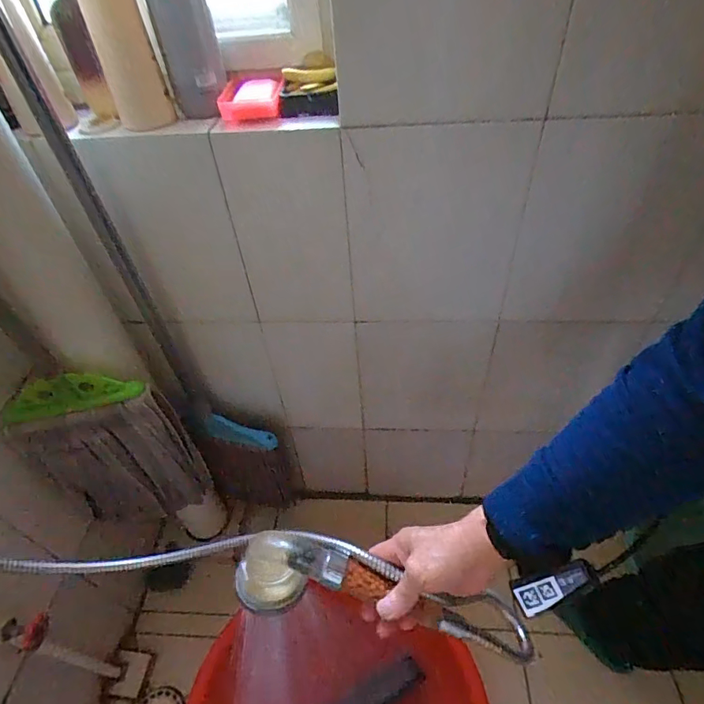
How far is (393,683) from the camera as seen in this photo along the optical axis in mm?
832

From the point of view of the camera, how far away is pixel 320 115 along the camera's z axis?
0.584m

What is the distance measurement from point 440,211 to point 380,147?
13.1 centimetres

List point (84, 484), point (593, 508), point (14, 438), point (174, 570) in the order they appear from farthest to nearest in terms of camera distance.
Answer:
point (174, 570) > point (84, 484) > point (14, 438) > point (593, 508)

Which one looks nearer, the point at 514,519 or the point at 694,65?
the point at 514,519

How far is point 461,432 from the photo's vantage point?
997 millimetres

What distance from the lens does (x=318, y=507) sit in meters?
1.194

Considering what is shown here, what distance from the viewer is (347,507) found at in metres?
1.204

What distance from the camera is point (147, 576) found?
1060mm

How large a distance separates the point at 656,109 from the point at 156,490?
937 mm

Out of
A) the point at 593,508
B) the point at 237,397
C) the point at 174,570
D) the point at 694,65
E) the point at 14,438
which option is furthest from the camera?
the point at 174,570

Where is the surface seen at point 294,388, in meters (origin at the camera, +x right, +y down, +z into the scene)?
(-0.118, 0.076, 0.937)

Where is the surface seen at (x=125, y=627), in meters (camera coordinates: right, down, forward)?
(-0.494, 0.602, 0.991)

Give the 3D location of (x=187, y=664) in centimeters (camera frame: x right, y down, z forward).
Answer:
(-35.1, 66.7, 96.7)

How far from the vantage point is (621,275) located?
719mm

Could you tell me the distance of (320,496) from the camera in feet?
3.895

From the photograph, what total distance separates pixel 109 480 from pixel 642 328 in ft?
3.094

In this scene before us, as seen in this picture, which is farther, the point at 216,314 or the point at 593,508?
the point at 216,314

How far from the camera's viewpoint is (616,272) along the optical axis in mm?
718

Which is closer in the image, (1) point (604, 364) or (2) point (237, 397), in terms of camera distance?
(1) point (604, 364)

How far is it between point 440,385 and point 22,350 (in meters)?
0.692

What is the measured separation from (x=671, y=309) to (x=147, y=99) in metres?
0.844

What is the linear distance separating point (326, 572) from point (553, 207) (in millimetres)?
571
